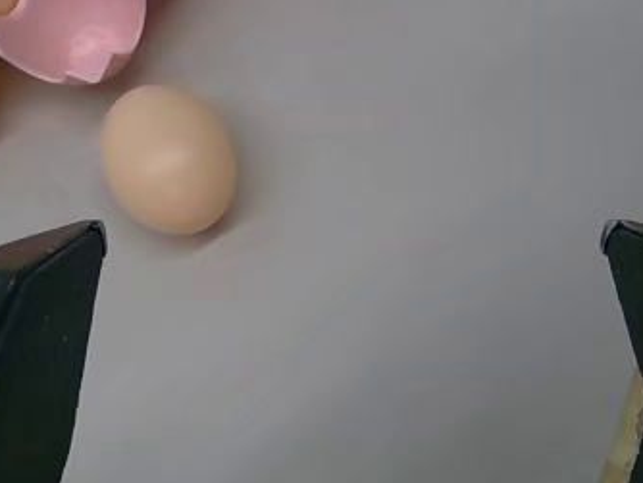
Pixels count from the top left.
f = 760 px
Query: Estimate the distance between the camera and point (436, 345).
Result: 21.3cm
Query: Determine the additional camera distance of point (370, 31) over point (128, 112).
Result: 4.6cm
Query: If you measured straight from point (128, 112) to point (436, 345) with a ruler, what would you get?
Result: 10.9cm
Query: Could you check if point (595, 449) is closer to the camera than 40cm?
Result: yes
